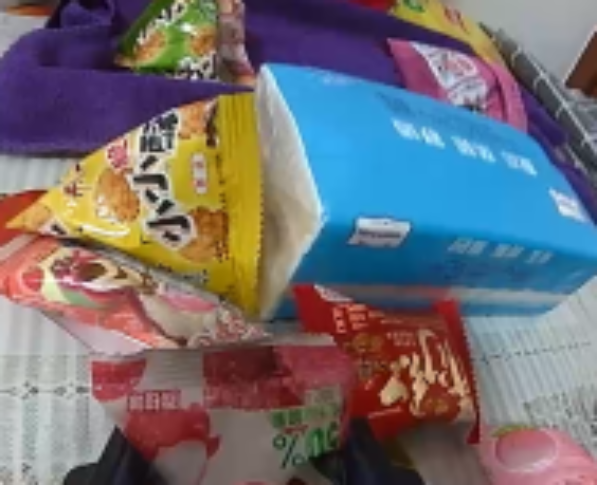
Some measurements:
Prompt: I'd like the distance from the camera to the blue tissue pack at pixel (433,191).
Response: 14.5 cm

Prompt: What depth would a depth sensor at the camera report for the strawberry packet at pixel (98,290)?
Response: 12.2 cm

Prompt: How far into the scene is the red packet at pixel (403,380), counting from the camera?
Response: 13.1 cm

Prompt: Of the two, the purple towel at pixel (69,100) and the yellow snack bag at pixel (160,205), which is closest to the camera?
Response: the yellow snack bag

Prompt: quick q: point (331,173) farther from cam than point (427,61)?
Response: no

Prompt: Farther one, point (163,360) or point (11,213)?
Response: point (11,213)

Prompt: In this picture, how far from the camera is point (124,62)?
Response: 20.9 cm

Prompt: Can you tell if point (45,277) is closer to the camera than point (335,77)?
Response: yes

